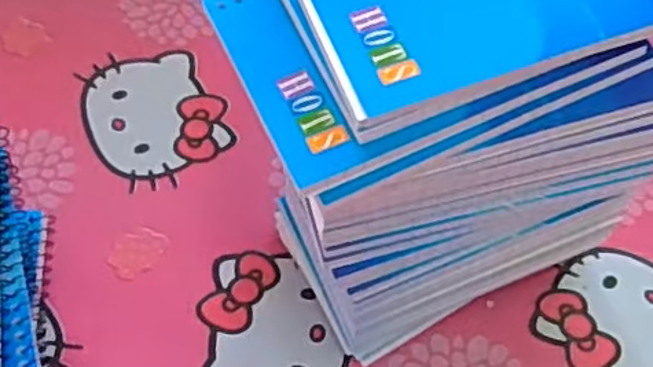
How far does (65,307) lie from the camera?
1.293 ft

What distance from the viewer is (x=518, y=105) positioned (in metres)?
0.26

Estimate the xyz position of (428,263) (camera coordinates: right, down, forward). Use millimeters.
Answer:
(40, 31, 319)

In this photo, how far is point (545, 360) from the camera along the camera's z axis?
15.08 inches

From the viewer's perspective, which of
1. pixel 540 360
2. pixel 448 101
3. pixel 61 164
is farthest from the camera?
pixel 61 164

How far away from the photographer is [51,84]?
458 millimetres

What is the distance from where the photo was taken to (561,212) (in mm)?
329

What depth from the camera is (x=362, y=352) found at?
1.251 ft

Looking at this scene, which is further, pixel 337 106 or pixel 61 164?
pixel 61 164

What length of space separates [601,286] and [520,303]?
0.04 meters

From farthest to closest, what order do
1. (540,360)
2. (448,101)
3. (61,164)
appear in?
(61,164)
(540,360)
(448,101)

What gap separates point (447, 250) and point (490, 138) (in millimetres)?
65

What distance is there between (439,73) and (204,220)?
0.652ft

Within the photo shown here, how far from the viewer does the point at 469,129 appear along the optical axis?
0.854 ft

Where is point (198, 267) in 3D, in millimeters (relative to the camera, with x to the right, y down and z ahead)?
(-63, 42, 405)

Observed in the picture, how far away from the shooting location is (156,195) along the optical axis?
1.397 feet

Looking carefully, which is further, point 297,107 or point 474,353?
point 474,353

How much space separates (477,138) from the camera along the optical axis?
0.26 metres

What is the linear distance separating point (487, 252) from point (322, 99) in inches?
4.45

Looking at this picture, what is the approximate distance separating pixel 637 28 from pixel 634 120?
37 mm

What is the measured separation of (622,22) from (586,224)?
11.5cm

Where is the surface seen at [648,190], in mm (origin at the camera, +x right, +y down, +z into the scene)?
(172, 4, 426)

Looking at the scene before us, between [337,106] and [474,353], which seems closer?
[337,106]
